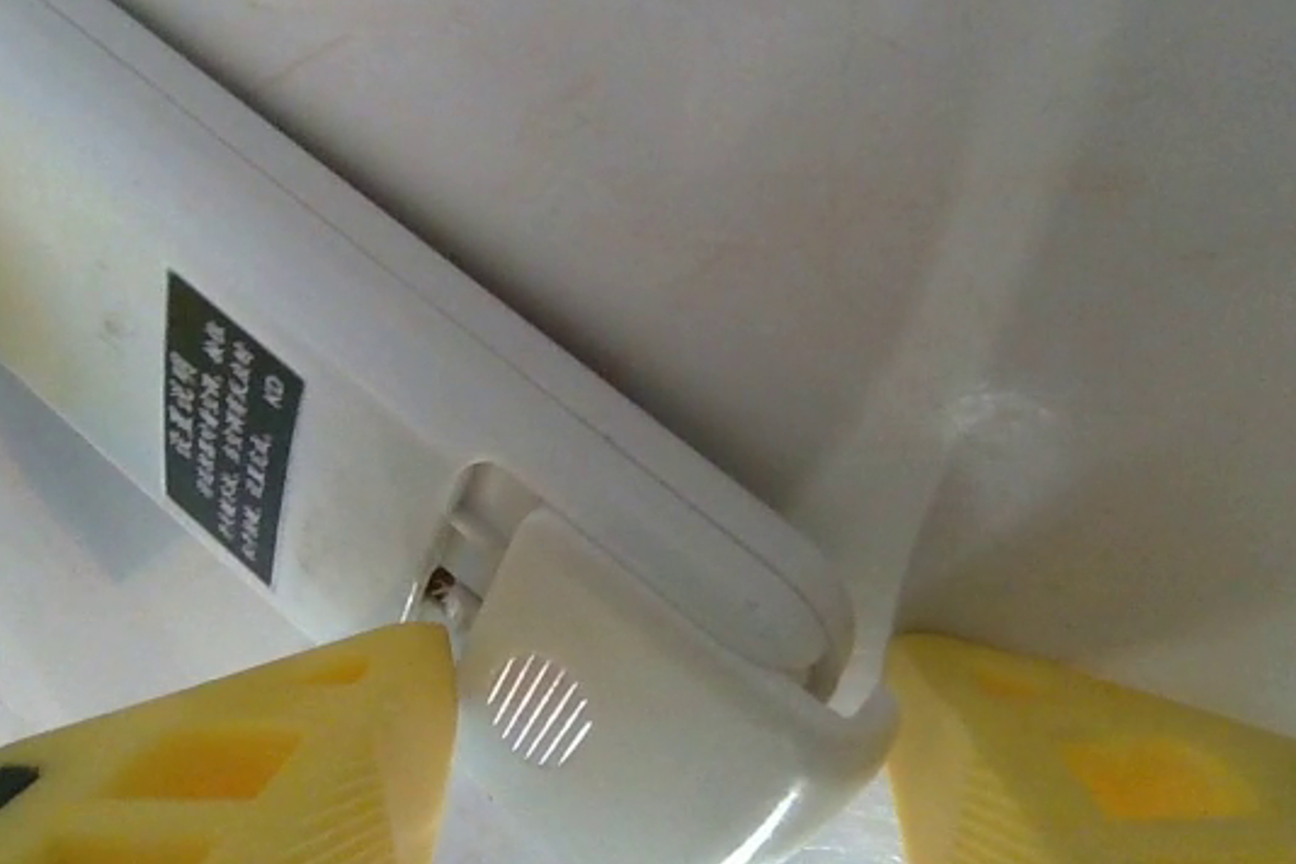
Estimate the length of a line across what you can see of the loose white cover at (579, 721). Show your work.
Actual size: about 3.4 cm
Edge pixels: (459, 657), (802, 840)
Size in the image = sqrt((802 - 459)^2 + (840 - 657)^2) = 389 px
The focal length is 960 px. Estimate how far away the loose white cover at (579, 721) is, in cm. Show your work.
Distance from the camera = focal length * actual size / size in the image = 960 * 3.4 / 389 = 8.4 cm
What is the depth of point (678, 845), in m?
0.08
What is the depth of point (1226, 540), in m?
0.07
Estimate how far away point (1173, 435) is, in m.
0.07
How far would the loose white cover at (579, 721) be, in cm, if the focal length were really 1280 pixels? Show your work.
Distance from the camera = focal length * actual size / size in the image = 1280 * 3.4 / 389 = 11.2 cm
